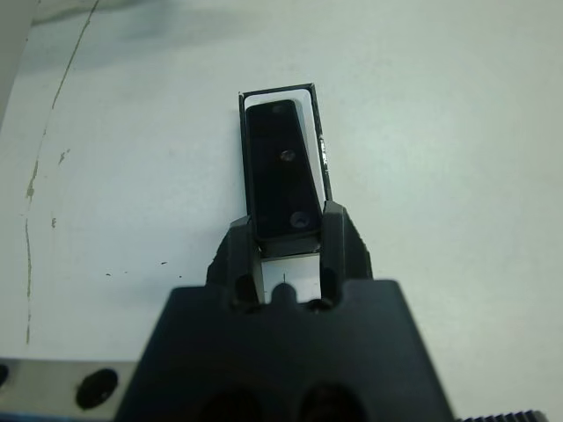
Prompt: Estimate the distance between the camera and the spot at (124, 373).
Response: 0.154 m

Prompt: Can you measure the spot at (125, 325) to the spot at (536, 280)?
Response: 0.251 m

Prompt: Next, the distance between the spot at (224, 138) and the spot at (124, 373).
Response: 0.162 m

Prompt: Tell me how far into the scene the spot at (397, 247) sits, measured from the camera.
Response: 0.162 m

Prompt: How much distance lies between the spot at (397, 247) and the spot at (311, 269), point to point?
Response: 0.055 m

